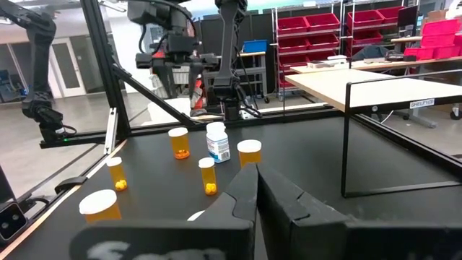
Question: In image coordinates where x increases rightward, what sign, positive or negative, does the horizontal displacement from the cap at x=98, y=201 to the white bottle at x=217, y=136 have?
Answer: positive

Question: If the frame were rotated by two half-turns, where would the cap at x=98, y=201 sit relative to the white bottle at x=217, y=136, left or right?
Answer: left

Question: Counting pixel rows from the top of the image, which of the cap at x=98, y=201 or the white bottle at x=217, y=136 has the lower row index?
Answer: the white bottle

